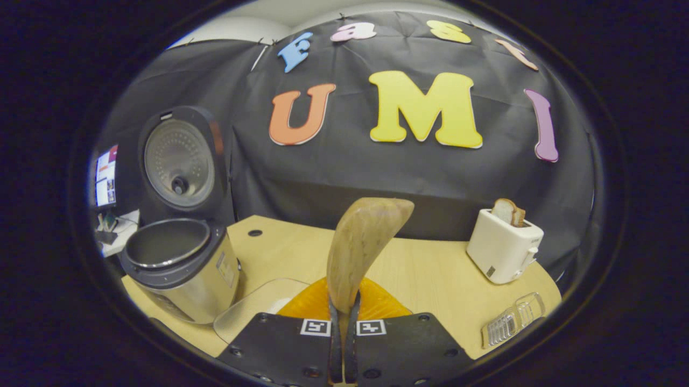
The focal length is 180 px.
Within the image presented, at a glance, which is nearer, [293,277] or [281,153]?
[293,277]

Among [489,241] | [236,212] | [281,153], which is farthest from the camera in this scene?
[236,212]

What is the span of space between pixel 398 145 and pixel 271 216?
68.8 centimetres

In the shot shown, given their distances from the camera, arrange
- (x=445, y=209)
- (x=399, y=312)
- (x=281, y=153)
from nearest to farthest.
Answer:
(x=399, y=312)
(x=445, y=209)
(x=281, y=153)

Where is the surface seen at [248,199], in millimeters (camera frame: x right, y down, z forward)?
(-513, -63, 879)

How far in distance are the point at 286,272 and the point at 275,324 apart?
0.35 m

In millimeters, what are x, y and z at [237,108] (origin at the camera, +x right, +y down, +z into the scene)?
(-555, -607, 677)

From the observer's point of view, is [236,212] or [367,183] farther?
[236,212]

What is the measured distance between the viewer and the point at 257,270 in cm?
37.7

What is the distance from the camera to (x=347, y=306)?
0.296 feet

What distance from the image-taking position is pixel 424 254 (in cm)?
46.8

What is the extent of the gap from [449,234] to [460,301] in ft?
1.03

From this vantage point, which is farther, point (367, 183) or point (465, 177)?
point (367, 183)

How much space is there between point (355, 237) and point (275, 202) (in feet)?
2.53

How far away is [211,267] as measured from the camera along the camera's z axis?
17.6 centimetres

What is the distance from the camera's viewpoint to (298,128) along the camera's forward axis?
63.8cm

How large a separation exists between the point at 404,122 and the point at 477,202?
0.37 metres

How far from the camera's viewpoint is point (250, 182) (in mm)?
839

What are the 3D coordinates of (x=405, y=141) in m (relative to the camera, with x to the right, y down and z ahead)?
(0.196, -0.240, 0.490)

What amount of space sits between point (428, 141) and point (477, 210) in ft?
0.96

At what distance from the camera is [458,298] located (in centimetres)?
26.9

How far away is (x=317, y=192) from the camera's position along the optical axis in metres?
0.67

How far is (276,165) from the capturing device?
2.322 ft
